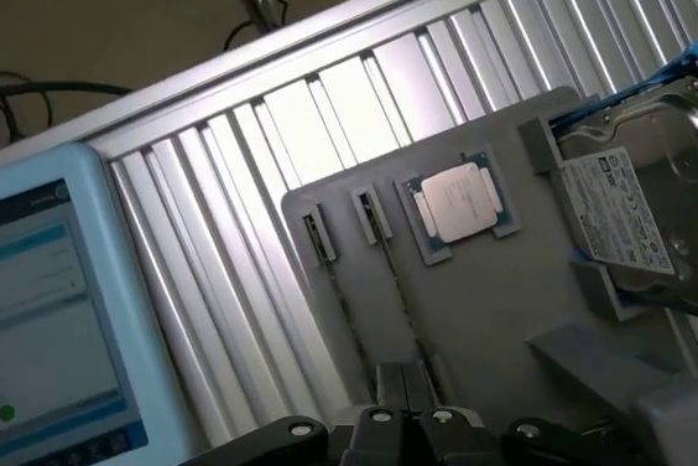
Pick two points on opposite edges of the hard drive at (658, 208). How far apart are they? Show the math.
Real span ~ 10.1 cm
Opposite edges: (619, 101), (697, 314)
Span in the image = sqrt((697 - 619)**2 + (314 - 101)**2) = 227 px
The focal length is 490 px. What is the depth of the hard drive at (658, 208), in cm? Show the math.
Depth = focal length * real span / span in the image = 490 * 10.1 / 227 = 21.8 cm
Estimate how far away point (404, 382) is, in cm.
13.6
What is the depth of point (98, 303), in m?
0.29
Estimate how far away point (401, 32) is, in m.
0.33
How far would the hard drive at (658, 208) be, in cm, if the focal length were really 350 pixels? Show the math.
Depth = focal length * real span / span in the image = 350 * 10.1 / 227 = 15.6 cm
